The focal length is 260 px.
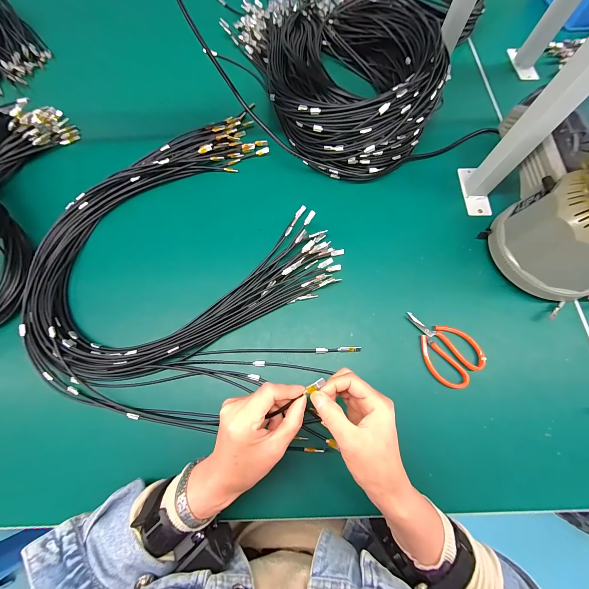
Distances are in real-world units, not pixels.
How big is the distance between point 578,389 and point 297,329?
387 millimetres

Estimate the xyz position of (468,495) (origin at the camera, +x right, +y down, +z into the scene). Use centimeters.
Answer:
(21.0, 24.3, 30.9)

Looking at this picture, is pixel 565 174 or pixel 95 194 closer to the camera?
pixel 565 174

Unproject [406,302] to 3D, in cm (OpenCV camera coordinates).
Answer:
(17.1, 1.3, 38.8)

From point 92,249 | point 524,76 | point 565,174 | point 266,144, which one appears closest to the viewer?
point 565,174

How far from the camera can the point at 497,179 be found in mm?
405

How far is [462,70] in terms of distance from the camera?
1.862 feet

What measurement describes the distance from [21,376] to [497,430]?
0.743m

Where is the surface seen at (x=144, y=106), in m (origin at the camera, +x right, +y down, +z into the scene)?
(-0.362, -0.454, 0.619)

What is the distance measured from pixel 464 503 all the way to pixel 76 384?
53.0 cm

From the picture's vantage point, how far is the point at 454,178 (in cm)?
45.1

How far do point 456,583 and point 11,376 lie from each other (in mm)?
668

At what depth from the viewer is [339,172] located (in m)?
0.460

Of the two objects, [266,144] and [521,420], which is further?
[266,144]

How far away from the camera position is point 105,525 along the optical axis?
0.869 ft

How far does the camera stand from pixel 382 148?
1.391ft

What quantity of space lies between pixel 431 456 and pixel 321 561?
180 millimetres

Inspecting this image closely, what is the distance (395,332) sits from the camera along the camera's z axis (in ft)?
1.226

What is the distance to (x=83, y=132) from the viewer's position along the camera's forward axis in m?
0.536

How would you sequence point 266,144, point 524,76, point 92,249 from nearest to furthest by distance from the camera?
point 92,249 → point 266,144 → point 524,76

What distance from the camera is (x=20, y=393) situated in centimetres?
46.2

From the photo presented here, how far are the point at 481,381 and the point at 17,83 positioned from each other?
3.588 feet

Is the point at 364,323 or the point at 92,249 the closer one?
the point at 364,323
